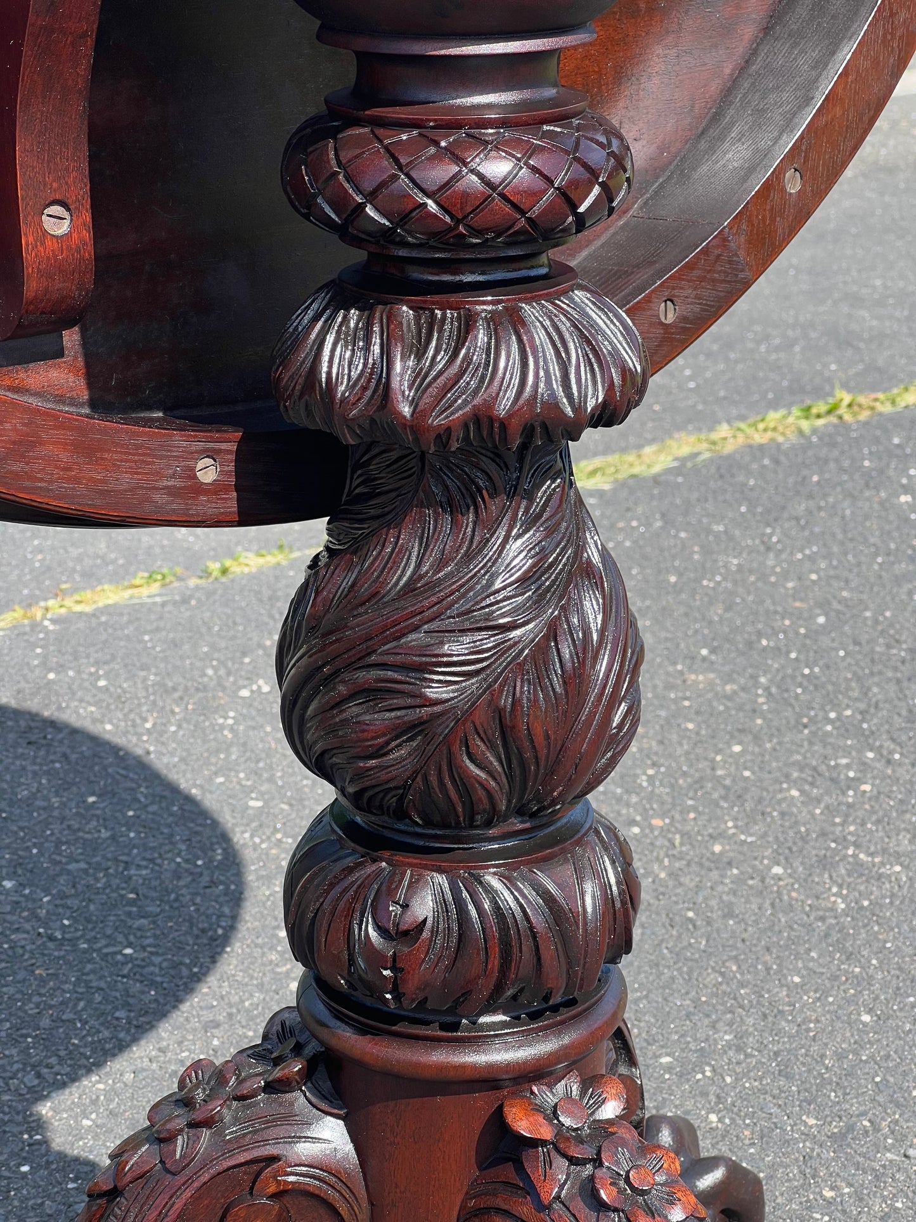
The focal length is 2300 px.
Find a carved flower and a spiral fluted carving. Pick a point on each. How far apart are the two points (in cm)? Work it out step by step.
Carved flower: pixel (563, 1125), depth ~ 93.0 cm
Spiral fluted carving: pixel (461, 640), depth ~ 89.8 cm
Offset in the image plane ~ 20.1 cm
Depth offset = 93.0 - 89.8 = 3.2 cm
Straight-line distance = sqrt(offset in the image plane**2 + depth offset**2) = sqrt(20.1**2 + 3.2**2) = 20.4 cm
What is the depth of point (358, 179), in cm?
84.7
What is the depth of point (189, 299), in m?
0.96
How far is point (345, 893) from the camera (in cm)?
93.1
